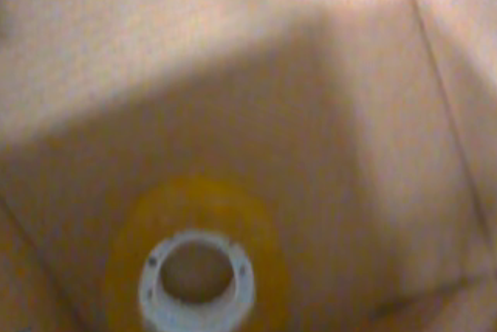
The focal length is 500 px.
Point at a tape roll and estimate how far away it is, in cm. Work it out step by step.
Location: (189, 331)
Opposite edges: (104, 302), (281, 251)
Size in the image = √((281 − 104)² + (302 − 251)²) = 184 px
Real size ≈ 5.8 cm
Distance = focal length × real size ÷ size in the image = 500 × 5.8 ÷ 184 = 15.8 cm
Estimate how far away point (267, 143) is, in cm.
14.7
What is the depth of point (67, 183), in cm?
15.2
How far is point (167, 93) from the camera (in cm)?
14.3
